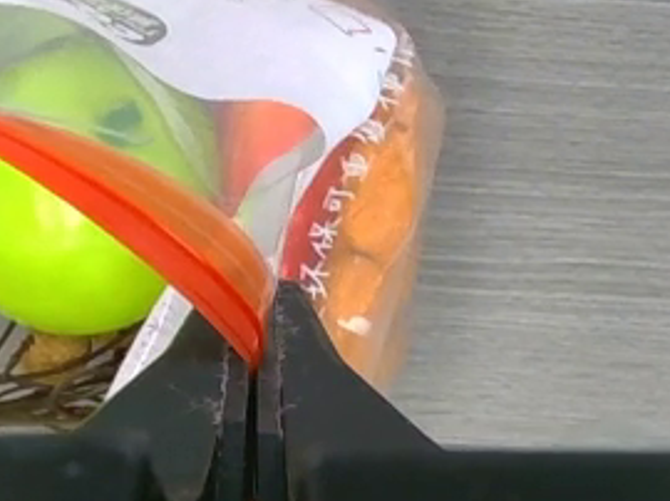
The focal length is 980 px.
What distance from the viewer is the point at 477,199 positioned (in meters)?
0.35

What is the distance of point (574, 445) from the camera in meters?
0.36

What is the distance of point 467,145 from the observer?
35.2cm

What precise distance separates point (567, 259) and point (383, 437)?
281 mm

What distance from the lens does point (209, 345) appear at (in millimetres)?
111

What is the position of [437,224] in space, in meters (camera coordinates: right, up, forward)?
(0.036, 0.010, 0.353)

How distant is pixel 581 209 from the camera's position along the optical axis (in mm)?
356

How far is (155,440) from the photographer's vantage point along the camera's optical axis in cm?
8.4

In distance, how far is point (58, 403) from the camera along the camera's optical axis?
34.2 centimetres

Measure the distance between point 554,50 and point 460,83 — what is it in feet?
0.12

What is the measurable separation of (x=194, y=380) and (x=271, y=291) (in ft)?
0.12

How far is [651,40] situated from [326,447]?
1.015 feet

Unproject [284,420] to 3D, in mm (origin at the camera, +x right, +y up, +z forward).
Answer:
(-5, -15, 89)

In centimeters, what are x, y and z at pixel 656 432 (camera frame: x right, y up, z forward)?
(11.5, -6.5, 36.2)

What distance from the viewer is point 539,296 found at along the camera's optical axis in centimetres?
35.7

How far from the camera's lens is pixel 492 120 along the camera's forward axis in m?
0.35
